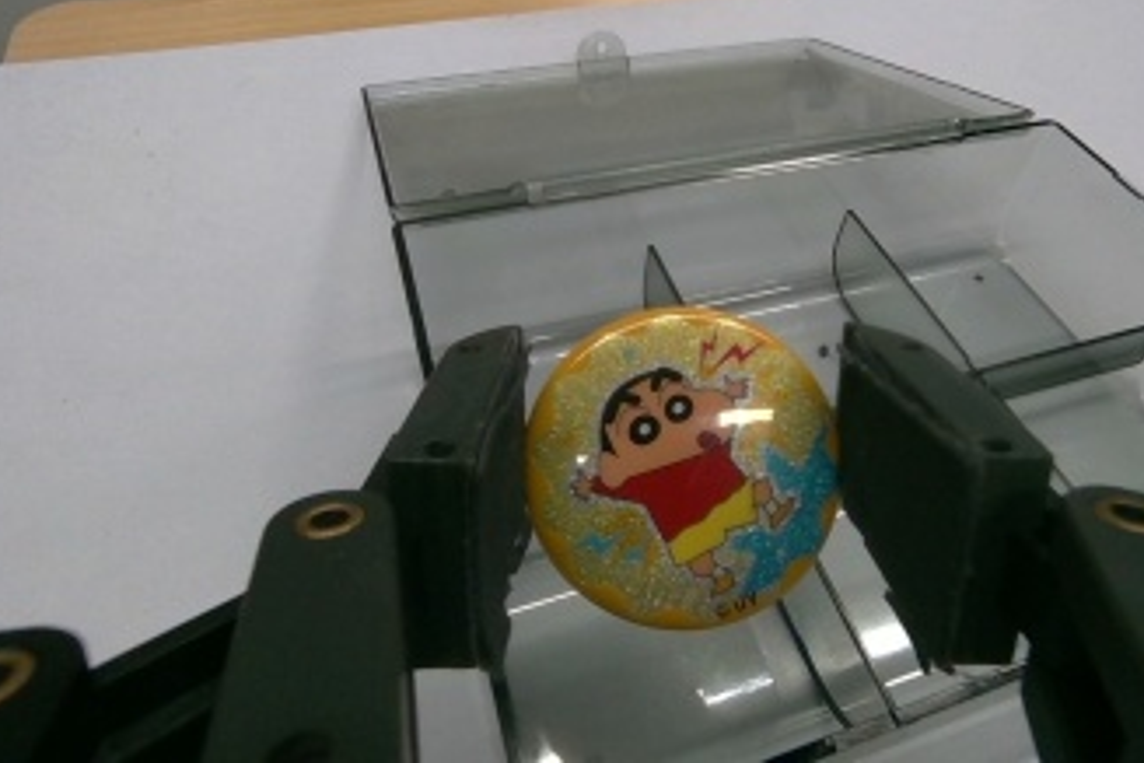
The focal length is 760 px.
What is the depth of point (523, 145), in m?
0.258
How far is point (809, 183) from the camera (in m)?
0.203
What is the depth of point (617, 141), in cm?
26.5
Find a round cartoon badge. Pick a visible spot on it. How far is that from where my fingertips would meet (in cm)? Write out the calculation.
Where the fingertips would meet: pixel (670, 393), depth: about 11.4 cm
Round cartoon badge: pixel (680, 425), depth: about 9.0 cm
Forward = object depth - fingertip depth = 9.0 - 11.4 = -2.4 cm
Right of the fingertips: about -0.1 cm
Down from the fingertips: about 0.2 cm
Total distance = sqrt(forward^2 + right^2 + down^2) = sqrt((-2.4)^2 + (-0.1)^2 + 0.2^2) = 2.4 cm
